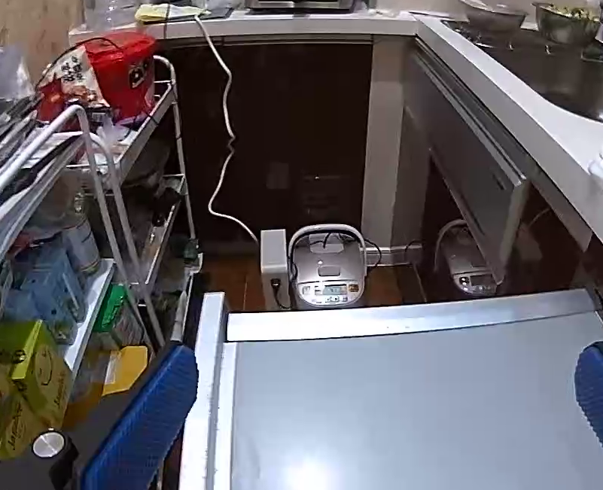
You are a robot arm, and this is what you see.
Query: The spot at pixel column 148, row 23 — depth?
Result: Around 99 cm.
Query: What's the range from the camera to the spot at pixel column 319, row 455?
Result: Around 30 cm.
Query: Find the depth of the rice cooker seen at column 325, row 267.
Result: Around 128 cm.
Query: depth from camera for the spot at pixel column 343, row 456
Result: Around 30 cm.
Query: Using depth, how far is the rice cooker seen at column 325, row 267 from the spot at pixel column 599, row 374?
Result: Around 119 cm.
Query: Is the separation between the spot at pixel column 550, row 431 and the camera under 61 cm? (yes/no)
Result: Yes.
